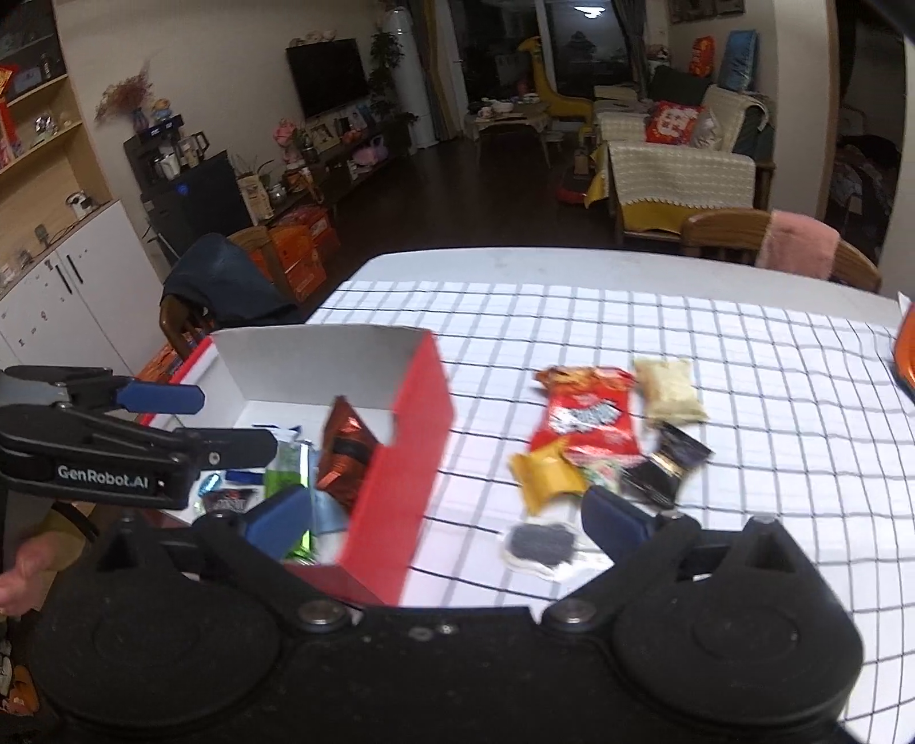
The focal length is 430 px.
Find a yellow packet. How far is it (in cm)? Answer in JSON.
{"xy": [546, 478], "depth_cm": 33.7}
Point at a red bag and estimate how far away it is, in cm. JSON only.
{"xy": [589, 415], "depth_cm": 36.6}
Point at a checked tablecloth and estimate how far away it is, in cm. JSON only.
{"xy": [772, 401], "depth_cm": 35.9}
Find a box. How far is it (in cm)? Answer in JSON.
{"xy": [401, 458], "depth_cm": 30.5}
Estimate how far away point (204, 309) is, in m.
0.89
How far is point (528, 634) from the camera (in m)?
0.05
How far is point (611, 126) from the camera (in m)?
2.07
